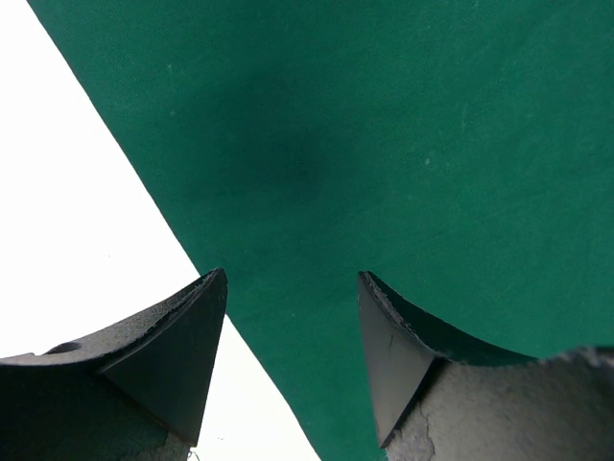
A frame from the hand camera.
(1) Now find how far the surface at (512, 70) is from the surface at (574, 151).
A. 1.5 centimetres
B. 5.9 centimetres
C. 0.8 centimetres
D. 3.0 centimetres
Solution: B
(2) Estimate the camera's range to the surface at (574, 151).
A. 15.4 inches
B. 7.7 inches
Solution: B
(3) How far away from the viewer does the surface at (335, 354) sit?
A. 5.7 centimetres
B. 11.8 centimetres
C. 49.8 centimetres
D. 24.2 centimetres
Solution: D
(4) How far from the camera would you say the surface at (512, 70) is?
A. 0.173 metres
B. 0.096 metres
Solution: A
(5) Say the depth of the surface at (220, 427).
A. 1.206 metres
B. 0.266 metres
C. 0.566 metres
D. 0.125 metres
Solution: B
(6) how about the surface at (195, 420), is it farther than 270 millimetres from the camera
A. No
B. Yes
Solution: A
